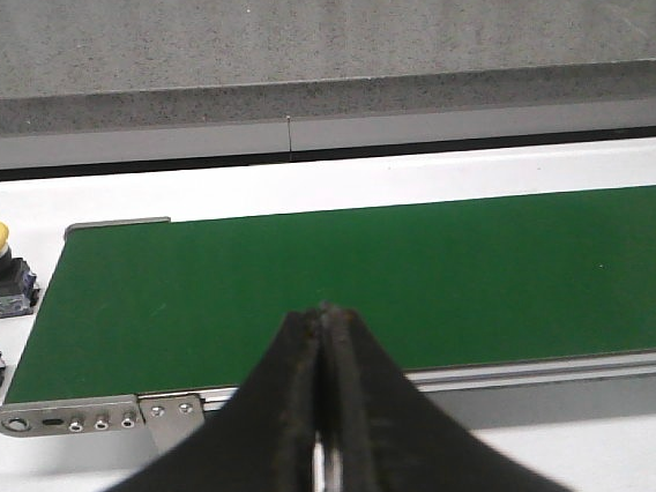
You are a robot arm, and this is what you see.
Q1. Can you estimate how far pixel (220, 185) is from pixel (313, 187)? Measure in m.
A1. roughly 0.096 m

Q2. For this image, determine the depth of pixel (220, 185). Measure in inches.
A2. 22.7 in from the camera.

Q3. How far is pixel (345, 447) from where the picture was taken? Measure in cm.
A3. Estimated at 7.9 cm.

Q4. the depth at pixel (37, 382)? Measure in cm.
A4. Estimated at 32.8 cm.

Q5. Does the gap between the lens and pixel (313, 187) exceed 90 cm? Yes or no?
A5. no

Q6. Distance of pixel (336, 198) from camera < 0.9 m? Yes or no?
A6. yes

